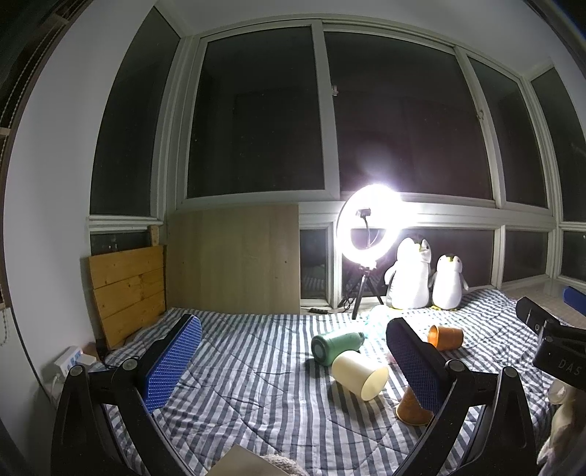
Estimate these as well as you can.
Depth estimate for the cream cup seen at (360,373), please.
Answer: I'd estimate 33.9 cm.
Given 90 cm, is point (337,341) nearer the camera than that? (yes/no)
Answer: Yes.
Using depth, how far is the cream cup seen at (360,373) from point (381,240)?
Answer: 52.9 cm or so.
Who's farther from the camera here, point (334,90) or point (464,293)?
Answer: Point (334,90), by depth.
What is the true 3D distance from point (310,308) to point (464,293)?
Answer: Approximately 64.0 cm.
